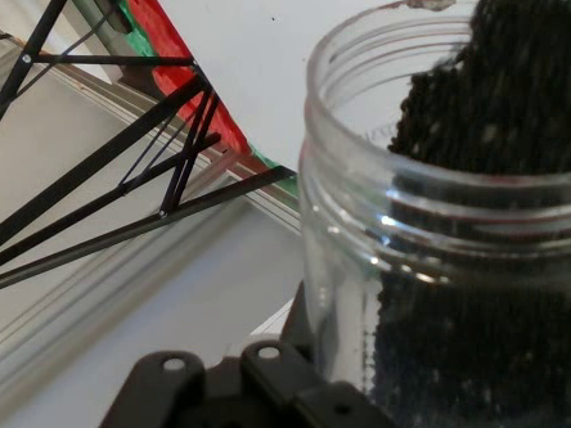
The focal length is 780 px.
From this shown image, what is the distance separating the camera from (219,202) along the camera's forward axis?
837 millimetres

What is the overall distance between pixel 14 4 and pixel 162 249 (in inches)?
31.40

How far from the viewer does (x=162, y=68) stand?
118.9 centimetres

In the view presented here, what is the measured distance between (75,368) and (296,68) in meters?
0.62

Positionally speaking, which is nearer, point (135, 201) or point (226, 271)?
point (226, 271)

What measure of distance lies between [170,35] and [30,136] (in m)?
0.97

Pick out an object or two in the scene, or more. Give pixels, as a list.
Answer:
- jar (476, 242)

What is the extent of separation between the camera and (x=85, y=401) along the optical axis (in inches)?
38.54

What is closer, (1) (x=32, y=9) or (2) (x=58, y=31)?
(2) (x=58, y=31)

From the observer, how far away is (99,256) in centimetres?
111.3

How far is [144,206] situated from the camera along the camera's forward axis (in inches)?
48.52

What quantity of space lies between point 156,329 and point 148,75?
0.66 m

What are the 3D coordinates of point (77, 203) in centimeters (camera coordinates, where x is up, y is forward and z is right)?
(1.9, 140.7, -37.5)

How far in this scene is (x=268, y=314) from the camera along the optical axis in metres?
0.95

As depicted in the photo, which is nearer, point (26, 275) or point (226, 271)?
point (26, 275)

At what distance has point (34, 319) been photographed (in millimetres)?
1066

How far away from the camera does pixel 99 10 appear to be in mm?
1177

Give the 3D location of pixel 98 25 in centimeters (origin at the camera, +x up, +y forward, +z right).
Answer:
(28.9, 117.8, -28.5)
